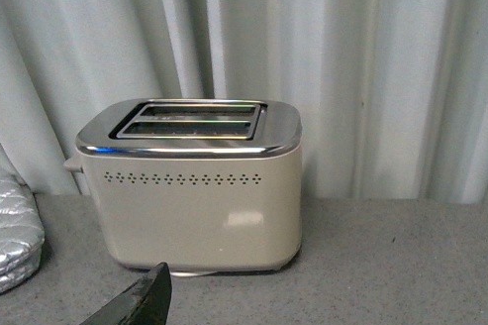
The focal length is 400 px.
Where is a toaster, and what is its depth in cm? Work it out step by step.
Location: (198, 191)
Edges: (89, 187), (301, 187)
Span in the image = 301 − 89 = 212 px
Real span ≈ 23.8 cm
Depth = focal length × real span / span in the image = 400 × 23.8 / 212 = 44.9 cm
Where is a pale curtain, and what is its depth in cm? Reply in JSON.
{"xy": [421, 61], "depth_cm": 54.8}
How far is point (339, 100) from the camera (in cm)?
60.2
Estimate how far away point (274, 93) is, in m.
0.630
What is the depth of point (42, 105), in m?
0.604
